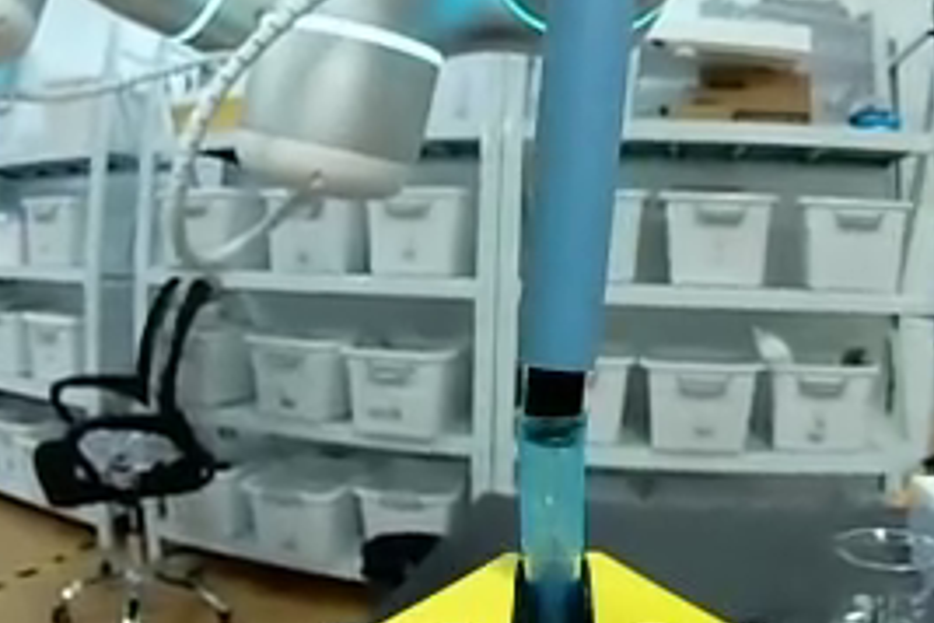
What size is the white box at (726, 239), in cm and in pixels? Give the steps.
True size ≈ 24.8 cm
Edges: (669, 239), (767, 239)
Size in pixels = 767 - 669 = 98 px
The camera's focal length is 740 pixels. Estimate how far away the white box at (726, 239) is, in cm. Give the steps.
Distance = focal length * true size / size in pixels = 740 * 24.8 / 98 = 187.3 cm
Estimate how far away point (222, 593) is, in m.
1.920
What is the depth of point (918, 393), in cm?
206.7
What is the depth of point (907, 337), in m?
2.087
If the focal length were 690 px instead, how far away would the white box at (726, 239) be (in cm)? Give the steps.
Distance = focal length * true size / size in pixels = 690 * 24.8 / 98 = 174.6 cm
